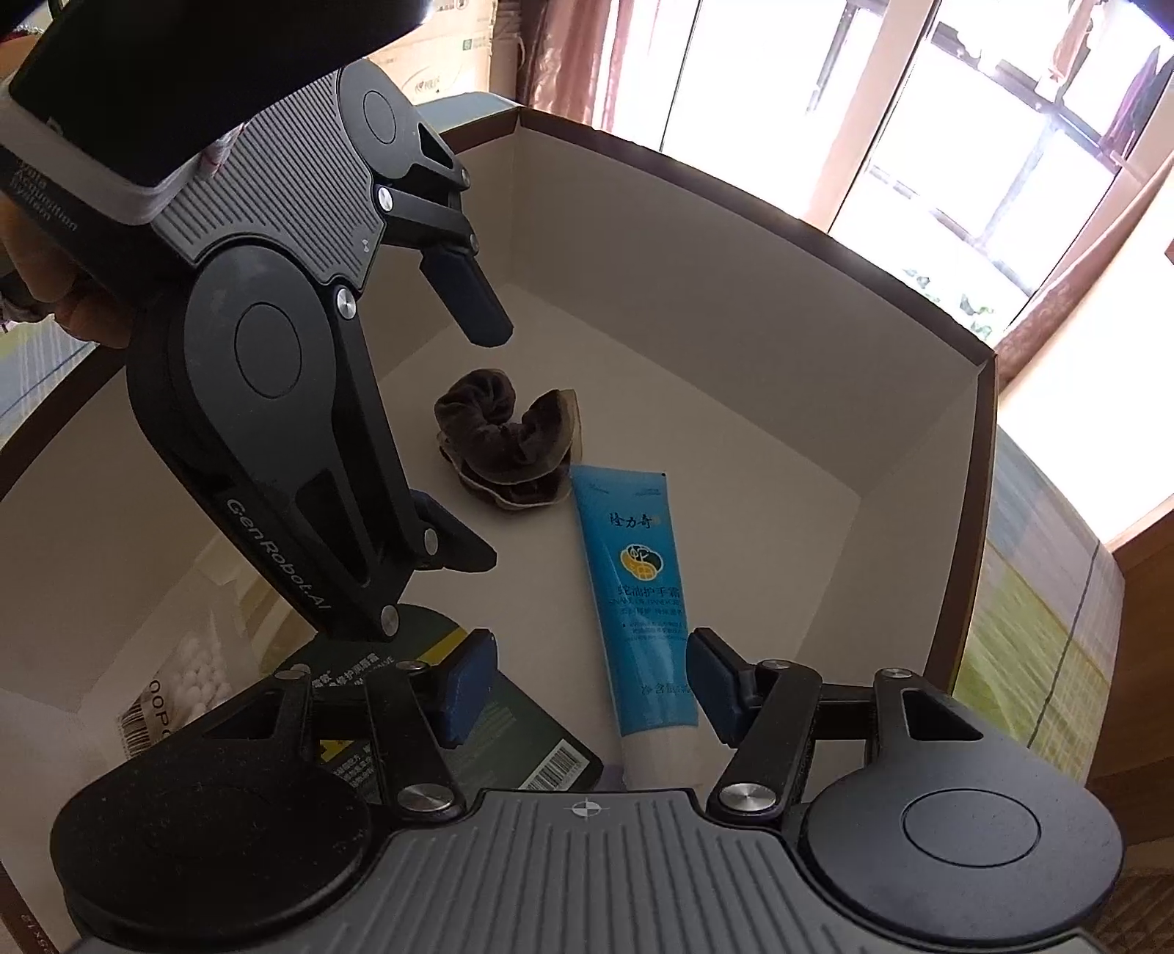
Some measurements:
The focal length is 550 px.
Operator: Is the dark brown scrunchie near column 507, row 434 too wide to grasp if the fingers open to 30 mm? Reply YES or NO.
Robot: YES
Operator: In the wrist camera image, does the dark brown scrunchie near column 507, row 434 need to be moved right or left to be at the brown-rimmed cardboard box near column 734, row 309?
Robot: Right
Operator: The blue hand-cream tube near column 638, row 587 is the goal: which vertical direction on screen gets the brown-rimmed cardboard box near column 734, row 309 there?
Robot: Down
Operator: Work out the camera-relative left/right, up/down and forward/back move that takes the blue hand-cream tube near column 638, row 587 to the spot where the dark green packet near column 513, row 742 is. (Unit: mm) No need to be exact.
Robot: Left by 46 mm, down by 52 mm, back by 29 mm
